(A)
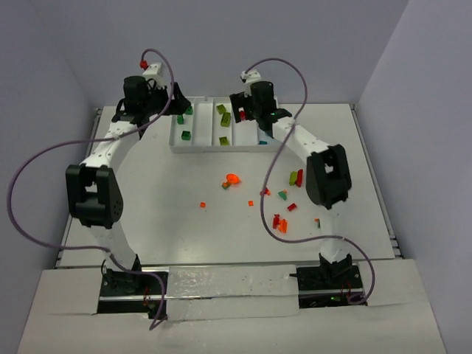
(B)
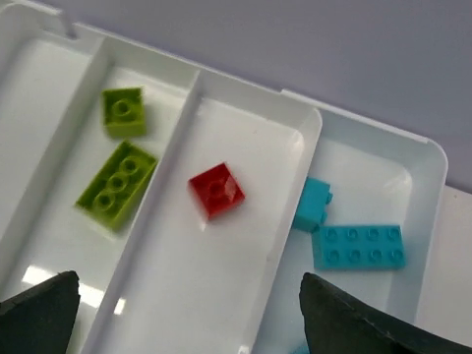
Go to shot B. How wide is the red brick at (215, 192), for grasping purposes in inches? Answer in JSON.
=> {"estimate_in": 1.3}
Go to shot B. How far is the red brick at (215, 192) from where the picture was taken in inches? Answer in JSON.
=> {"estimate_in": 11.3}
